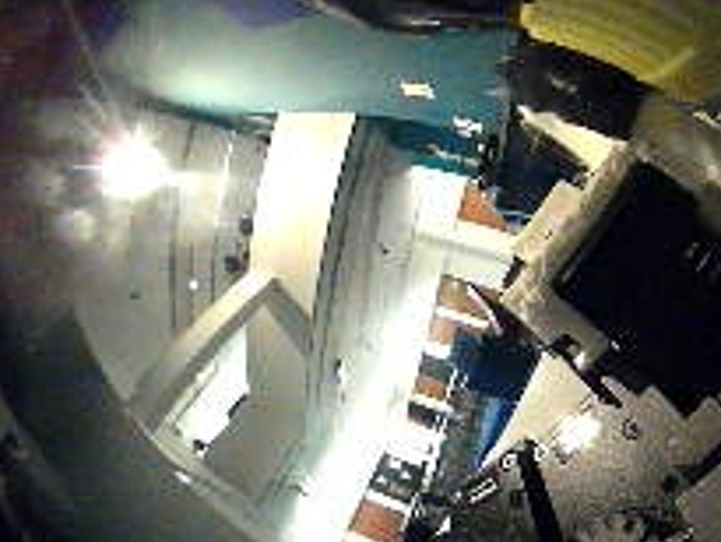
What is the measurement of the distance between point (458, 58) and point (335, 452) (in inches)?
289.70

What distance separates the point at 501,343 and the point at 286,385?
4.060 meters

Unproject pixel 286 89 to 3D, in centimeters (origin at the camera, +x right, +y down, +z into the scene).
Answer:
(-101.2, -218.4, 295.5)

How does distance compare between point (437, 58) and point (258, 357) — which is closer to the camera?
point (437, 58)

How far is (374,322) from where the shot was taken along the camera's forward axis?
244.15 inches

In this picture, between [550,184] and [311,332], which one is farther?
[311,332]

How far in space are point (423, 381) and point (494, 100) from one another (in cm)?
727.3

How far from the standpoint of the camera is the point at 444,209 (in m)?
6.813

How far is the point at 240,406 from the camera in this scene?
492.4cm

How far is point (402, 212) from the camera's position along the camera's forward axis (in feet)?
20.313

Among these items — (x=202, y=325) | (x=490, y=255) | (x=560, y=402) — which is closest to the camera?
(x=560, y=402)

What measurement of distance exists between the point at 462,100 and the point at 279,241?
344.6 centimetres

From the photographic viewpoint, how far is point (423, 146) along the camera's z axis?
4432 mm

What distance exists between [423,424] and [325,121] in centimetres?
784.0

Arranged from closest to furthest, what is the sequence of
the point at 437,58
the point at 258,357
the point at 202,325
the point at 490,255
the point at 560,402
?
the point at 560,402 < the point at 437,58 < the point at 202,325 < the point at 258,357 < the point at 490,255

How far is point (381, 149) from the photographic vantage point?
475.5cm

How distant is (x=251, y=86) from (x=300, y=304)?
3174 mm

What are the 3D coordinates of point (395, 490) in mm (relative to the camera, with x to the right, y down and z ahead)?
(599, 6027, 5901)

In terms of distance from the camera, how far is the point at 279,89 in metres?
2.985

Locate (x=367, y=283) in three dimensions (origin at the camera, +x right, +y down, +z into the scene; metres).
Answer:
(0.131, 0.249, 5.516)

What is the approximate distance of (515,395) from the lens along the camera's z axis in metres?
1.450

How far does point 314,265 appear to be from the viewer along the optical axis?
4.172 meters
